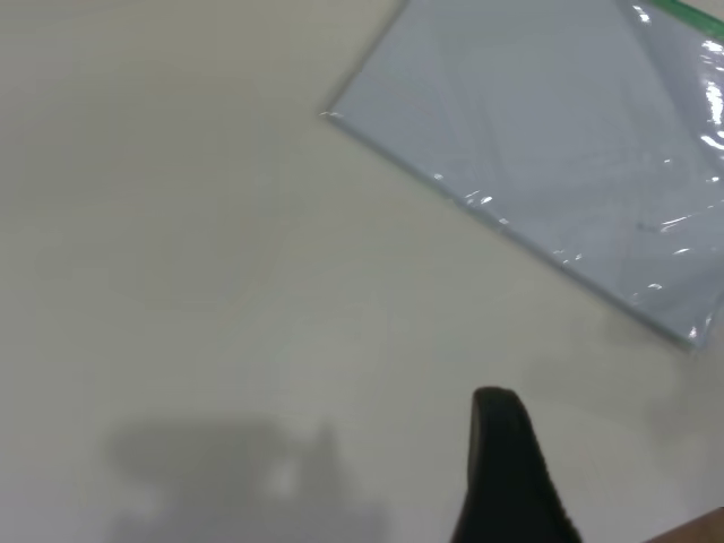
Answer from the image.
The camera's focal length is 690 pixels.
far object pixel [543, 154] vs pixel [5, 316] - Pixel [543, 154].
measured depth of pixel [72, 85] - 467 mm.
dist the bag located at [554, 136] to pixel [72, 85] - 337 mm.
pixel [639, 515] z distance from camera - 462 mm.
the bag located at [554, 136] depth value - 510 mm.
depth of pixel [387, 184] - 485 mm.
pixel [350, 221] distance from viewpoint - 475 mm.
